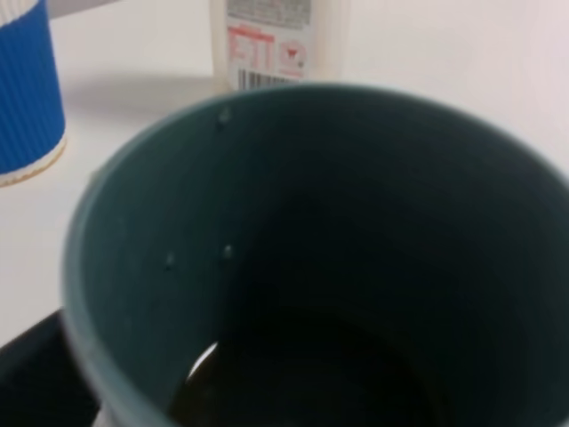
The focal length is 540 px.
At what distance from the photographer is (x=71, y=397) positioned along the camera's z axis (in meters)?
0.084

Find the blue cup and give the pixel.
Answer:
(28,93)

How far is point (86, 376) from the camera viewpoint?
0.291 feet
